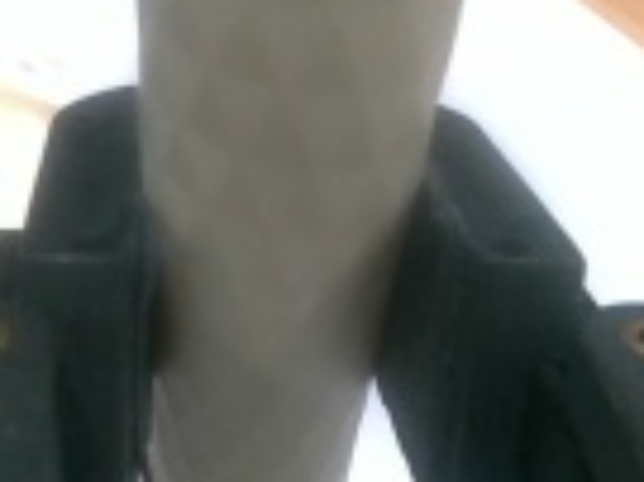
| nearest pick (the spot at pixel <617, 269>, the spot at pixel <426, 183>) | the spot at pixel <426, 183> |
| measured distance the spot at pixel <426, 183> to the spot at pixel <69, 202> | 0.029m |
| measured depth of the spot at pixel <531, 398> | 0.083m |
